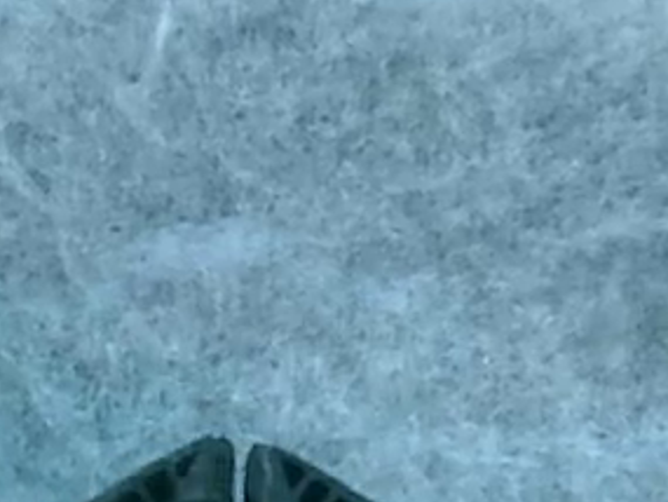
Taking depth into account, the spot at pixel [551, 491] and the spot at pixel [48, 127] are 9 cm apart.
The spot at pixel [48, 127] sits 16 cm from the camera.
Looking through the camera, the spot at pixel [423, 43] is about 16 cm away.
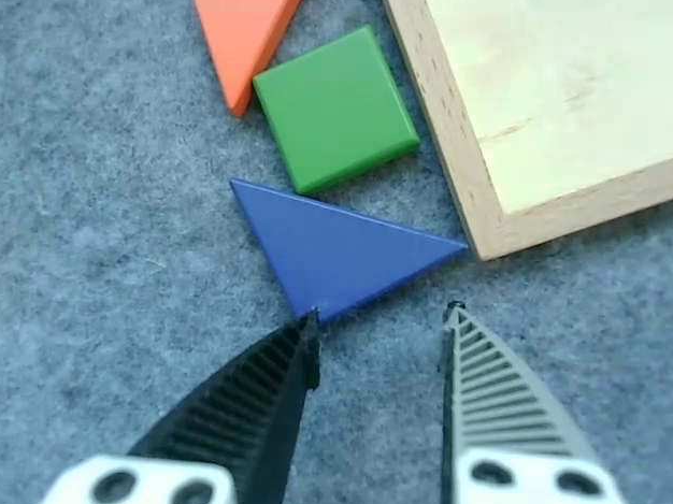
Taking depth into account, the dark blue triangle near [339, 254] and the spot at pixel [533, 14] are 8 cm apart.
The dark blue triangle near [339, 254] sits 12 cm from the camera.
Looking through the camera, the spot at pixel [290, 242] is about 13 cm away.
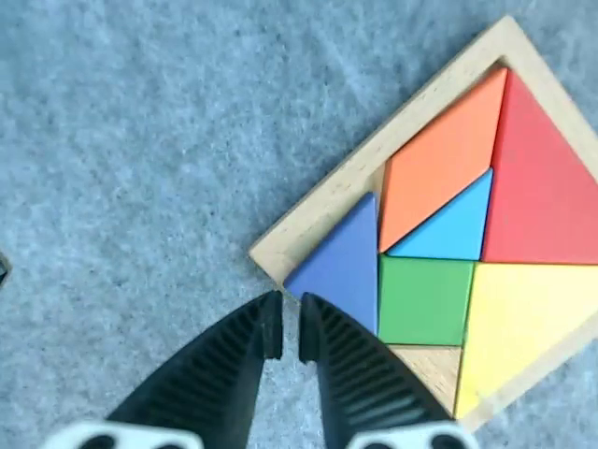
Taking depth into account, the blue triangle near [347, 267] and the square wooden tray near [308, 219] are 2 cm apart.
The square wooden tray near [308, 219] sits 15 cm from the camera.
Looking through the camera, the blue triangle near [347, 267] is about 15 cm away.
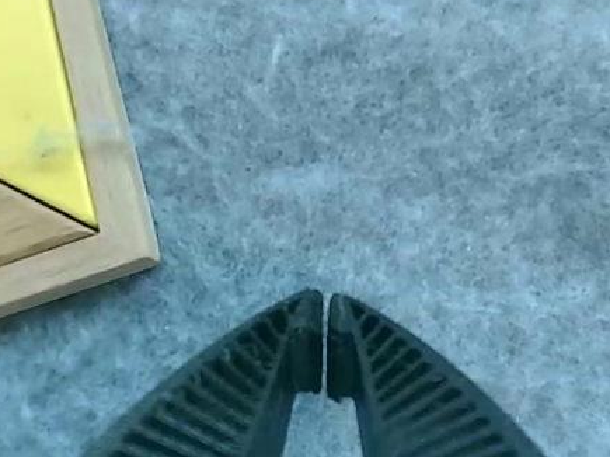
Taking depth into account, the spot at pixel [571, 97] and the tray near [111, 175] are 11 cm apart.
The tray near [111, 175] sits 16 cm from the camera.
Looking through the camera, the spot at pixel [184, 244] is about 16 cm away.
